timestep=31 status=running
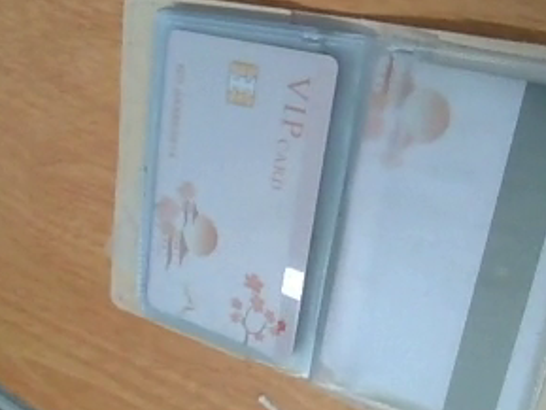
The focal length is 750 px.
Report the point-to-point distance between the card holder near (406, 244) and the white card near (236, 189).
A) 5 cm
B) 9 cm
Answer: A
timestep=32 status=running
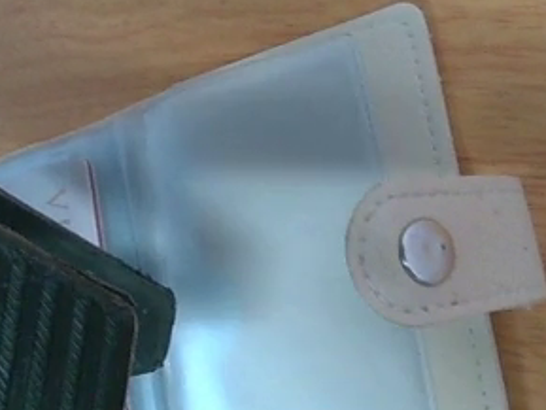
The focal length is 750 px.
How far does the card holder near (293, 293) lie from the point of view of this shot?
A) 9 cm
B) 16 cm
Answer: B
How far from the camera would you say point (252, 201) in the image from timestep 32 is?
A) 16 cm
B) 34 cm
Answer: A
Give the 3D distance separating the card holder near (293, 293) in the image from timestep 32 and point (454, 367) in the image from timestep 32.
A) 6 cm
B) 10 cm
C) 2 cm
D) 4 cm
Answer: D
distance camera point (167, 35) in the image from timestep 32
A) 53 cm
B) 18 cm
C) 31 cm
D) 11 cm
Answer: B
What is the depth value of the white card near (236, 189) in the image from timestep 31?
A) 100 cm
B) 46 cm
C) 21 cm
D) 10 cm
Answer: C
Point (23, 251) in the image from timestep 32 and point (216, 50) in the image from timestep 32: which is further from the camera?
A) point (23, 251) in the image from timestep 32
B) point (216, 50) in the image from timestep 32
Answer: B
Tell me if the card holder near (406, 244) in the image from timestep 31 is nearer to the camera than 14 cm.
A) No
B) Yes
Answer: A
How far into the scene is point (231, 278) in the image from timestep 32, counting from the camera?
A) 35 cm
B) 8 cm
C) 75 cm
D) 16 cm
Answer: D
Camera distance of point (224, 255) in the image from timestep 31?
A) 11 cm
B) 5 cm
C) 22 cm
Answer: C
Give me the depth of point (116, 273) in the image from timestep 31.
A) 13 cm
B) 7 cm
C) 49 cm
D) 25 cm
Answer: D
